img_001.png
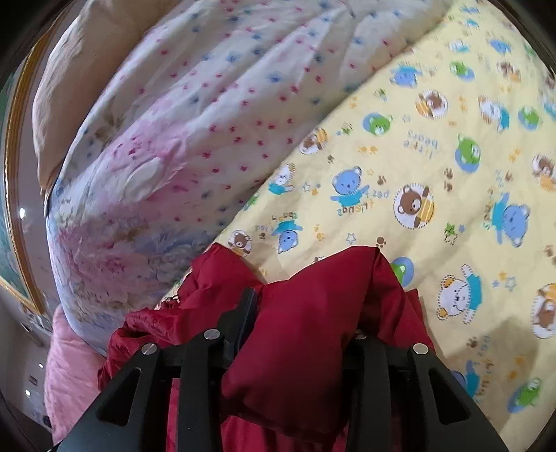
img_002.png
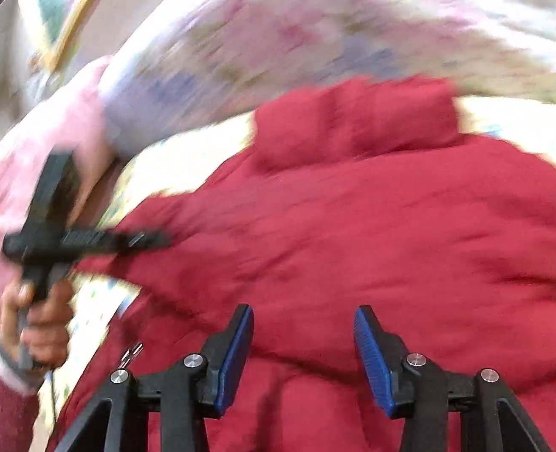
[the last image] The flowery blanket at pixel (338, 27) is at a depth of 26.3 cm.
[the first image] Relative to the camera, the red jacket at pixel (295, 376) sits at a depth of 6.2 cm.
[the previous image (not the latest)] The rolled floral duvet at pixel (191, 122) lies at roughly 18.2 cm from the camera.
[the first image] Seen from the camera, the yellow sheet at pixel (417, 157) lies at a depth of 12.5 cm.
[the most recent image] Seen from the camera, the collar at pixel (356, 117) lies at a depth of 25.0 cm.
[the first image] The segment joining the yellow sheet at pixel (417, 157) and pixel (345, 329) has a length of 12.9 cm.
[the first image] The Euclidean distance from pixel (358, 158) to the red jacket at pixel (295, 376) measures 15.8 cm.
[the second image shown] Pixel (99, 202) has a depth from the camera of 64.4 cm.
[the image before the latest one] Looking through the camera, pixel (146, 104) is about 17.3 cm away.
